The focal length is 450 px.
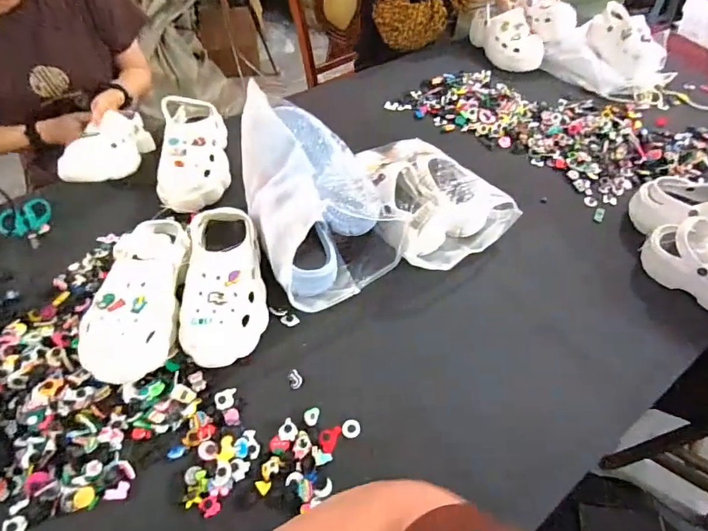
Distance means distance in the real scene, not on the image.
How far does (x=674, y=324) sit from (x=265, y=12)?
2557mm

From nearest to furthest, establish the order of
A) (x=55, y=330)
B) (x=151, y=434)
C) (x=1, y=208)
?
(x=151, y=434)
(x=55, y=330)
(x=1, y=208)

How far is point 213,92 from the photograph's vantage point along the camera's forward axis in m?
2.115

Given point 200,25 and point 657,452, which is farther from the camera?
point 200,25

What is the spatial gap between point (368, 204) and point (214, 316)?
0.274 metres

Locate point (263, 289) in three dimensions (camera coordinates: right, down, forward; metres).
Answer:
(-0.140, 0.038, 0.722)

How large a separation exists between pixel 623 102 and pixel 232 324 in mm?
1069

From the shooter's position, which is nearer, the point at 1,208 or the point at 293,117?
the point at 293,117

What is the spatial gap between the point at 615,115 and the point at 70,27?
1.214m

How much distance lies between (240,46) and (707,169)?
2049 millimetres

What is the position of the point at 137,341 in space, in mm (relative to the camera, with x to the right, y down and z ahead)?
(-285, 101, 624)

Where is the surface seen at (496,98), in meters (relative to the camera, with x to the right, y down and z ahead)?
(0.348, -0.405, 1.066)

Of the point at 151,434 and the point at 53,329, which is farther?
the point at 53,329

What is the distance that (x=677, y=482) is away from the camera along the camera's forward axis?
1200 millimetres

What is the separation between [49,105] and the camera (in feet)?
3.276

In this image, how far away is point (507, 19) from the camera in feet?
3.784

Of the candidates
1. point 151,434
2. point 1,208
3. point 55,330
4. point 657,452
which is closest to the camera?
point 151,434

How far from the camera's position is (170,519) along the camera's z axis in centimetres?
57.3

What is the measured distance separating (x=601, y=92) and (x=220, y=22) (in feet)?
5.752

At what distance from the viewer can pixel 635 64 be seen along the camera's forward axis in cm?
111.5

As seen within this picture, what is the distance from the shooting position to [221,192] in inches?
34.71

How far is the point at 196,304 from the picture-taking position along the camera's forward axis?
2.177 feet

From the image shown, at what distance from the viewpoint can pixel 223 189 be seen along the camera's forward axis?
2.914 feet
